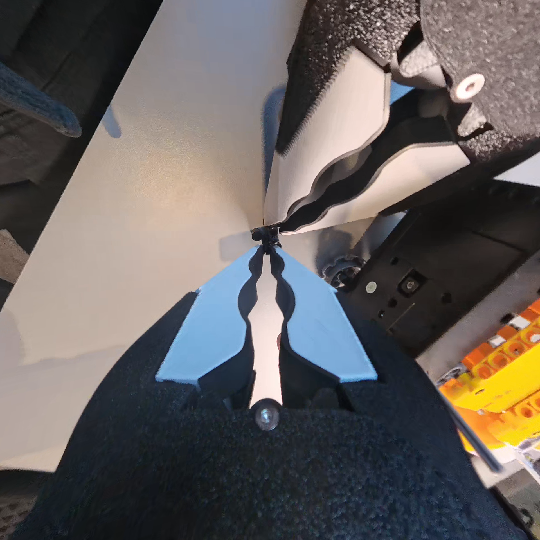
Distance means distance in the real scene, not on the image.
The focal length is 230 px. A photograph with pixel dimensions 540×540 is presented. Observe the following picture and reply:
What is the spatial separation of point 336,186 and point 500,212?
0.068 m

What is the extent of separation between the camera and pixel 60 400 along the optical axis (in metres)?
0.200

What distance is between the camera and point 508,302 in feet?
0.288

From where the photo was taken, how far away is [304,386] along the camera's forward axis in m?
0.073

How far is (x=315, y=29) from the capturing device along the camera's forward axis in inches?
2.39

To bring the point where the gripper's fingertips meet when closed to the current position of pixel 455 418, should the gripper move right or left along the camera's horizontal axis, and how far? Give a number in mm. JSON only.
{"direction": "right", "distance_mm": 73}

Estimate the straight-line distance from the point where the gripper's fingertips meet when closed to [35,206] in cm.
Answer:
16.4

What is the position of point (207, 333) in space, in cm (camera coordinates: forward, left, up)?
(7.6, 2.1, -2.2)

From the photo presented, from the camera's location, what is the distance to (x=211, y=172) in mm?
143

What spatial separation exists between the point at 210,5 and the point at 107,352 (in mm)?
237

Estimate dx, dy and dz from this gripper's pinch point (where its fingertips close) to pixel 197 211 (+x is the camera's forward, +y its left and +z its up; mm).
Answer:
(-1, 49, 25)

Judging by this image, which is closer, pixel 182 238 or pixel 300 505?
pixel 300 505

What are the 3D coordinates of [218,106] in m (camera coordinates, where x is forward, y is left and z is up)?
(0.130, 0.030, 0.094)

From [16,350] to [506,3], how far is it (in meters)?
0.301

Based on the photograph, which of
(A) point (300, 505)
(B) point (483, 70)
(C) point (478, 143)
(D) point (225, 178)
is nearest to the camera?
(A) point (300, 505)

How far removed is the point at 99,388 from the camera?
0.061 m

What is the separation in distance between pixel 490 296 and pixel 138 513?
120 millimetres

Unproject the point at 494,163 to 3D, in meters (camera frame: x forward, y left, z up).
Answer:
(0.087, -0.086, 0.041)

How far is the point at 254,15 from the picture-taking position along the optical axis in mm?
116

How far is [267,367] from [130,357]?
17.0 centimetres

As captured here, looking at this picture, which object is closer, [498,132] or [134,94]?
[498,132]

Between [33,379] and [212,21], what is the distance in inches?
11.11

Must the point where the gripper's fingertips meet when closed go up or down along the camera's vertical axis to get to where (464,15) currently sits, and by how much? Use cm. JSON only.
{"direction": "up", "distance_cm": 4.4}

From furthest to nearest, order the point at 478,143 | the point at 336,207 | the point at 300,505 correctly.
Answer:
the point at 336,207
the point at 478,143
the point at 300,505

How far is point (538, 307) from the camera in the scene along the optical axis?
0.316 feet

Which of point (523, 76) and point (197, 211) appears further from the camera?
point (197, 211)

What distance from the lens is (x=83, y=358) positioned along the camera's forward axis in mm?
186
